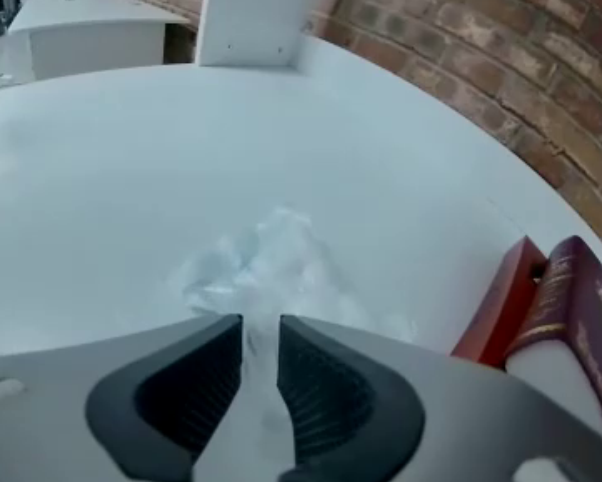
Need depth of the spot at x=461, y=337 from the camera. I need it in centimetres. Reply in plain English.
From where the picture was taken, the spot at x=461, y=337 is about 17.7 cm away.
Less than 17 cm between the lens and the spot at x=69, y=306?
yes
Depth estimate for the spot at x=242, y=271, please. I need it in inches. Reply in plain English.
From the viewpoint of this photo, the spot at x=242, y=271 is 5.9 in away.
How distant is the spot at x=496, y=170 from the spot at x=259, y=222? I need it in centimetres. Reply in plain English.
The distance from the spot at x=259, y=222 to the spot at x=496, y=170 is 37.5 cm.
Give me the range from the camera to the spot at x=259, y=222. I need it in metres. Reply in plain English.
The spot at x=259, y=222 appears at a camera distance of 0.176 m.
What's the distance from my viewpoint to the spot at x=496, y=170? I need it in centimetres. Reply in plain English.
The z-distance from the camera to the spot at x=496, y=170 is 33.3 cm.
